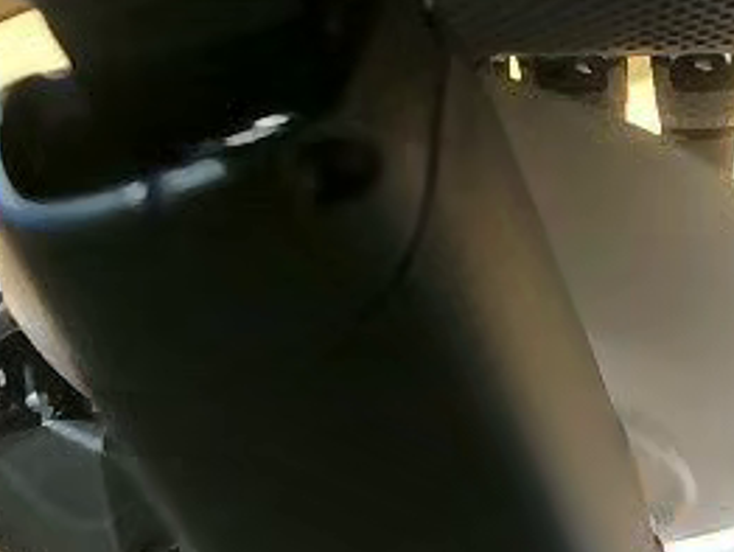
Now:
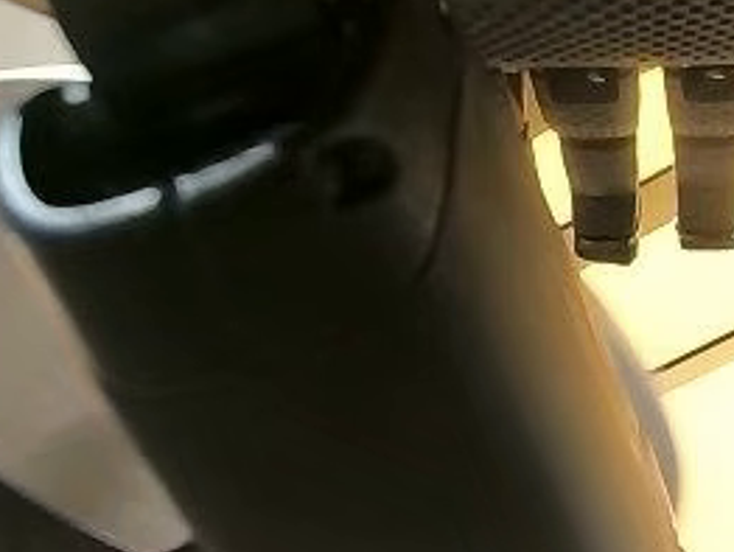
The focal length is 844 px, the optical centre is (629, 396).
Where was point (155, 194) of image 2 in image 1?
on the gripper
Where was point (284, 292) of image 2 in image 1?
on the gripper
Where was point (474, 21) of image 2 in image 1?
on the gripper
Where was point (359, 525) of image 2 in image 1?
on the gripper
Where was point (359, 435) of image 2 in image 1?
on the gripper
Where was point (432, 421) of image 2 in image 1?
on the gripper
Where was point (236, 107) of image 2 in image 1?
on the gripper
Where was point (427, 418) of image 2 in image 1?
on the gripper
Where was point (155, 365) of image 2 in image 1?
on the gripper
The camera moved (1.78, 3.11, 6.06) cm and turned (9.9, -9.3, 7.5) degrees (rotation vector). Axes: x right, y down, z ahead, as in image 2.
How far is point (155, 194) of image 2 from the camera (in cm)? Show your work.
Same point in image 1: it moves with the camera, so can't triangulate
Depth: about 5.5 cm
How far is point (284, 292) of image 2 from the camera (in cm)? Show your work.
Same point in image 1: it moves with the camera, so can't triangulate
Depth: about 5.8 cm
